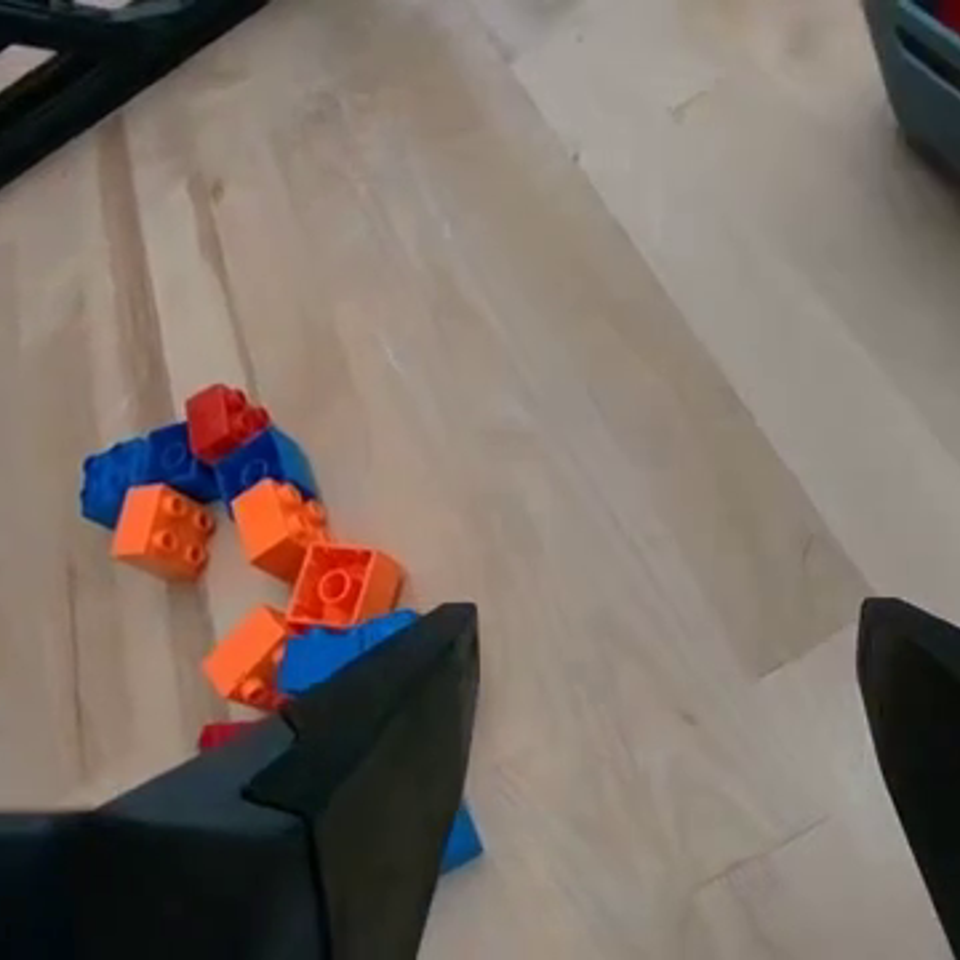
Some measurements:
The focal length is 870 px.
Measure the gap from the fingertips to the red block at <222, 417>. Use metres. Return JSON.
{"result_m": 0.315}
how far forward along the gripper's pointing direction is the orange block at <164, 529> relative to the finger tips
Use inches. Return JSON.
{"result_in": 9.2}
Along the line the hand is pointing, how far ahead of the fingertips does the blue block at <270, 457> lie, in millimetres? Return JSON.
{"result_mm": 247}
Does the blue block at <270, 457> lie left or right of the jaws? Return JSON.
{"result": "left"}
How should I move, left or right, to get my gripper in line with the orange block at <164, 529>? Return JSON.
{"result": "left"}
